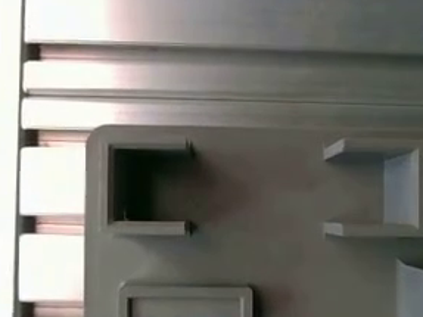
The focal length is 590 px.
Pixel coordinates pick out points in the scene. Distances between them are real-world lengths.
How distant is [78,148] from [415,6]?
0.17 m

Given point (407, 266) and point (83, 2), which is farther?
point (83, 2)

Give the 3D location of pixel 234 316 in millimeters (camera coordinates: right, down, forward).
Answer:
(10, 69, 250)

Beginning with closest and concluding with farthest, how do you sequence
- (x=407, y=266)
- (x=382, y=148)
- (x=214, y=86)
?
(x=382, y=148), (x=407, y=266), (x=214, y=86)

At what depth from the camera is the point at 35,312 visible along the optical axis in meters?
0.27

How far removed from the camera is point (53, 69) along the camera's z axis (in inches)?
10.92

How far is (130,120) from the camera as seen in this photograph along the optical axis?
276 millimetres

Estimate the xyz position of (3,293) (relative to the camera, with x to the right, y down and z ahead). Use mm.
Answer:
(-96, 63, 269)

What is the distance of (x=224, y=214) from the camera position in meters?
0.26

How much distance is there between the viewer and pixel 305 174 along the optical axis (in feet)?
0.87

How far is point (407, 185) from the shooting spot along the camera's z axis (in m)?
0.23

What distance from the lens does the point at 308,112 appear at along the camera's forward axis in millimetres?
274

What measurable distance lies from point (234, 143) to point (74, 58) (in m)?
0.09

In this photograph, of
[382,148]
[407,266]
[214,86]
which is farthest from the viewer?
[214,86]

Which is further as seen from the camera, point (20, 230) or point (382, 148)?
point (20, 230)

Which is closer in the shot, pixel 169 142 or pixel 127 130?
pixel 169 142

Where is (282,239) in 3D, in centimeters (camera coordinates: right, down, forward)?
(3.2, 3.7, 26.2)

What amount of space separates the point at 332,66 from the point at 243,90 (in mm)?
43

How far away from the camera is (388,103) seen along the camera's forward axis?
275 mm

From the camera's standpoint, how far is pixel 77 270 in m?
0.27

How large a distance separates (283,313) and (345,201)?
58mm

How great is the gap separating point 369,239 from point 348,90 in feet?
0.23

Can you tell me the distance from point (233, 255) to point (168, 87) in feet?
0.27
